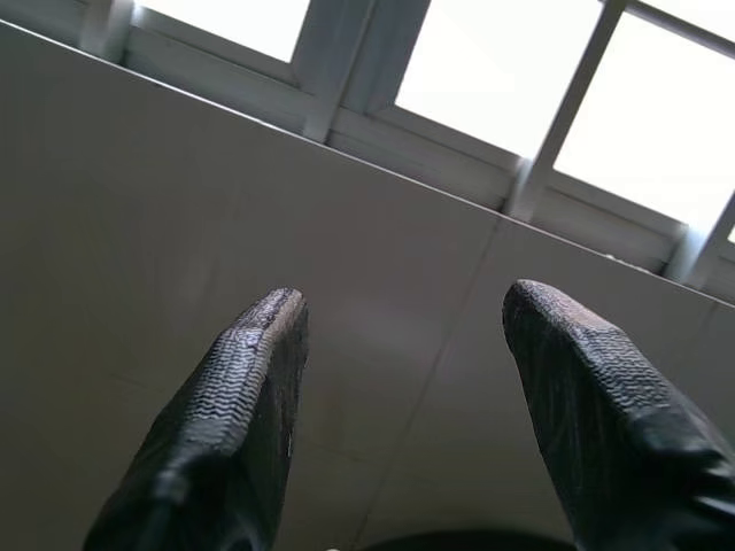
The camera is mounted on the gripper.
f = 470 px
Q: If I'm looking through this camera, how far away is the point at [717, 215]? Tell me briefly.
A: Somewhere near 0.419 m.
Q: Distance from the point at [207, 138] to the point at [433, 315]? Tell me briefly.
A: roughly 0.216 m
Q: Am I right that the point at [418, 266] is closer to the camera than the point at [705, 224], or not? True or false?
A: True
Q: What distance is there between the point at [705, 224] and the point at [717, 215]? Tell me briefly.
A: Around 0.012 m.
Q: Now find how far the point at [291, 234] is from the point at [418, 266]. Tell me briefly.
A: Close to 0.100 m.
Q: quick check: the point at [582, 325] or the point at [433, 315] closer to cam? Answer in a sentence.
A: It looks like the point at [582, 325] is nearer.
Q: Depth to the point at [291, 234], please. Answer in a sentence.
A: It's roughly 0.355 m from the lens.
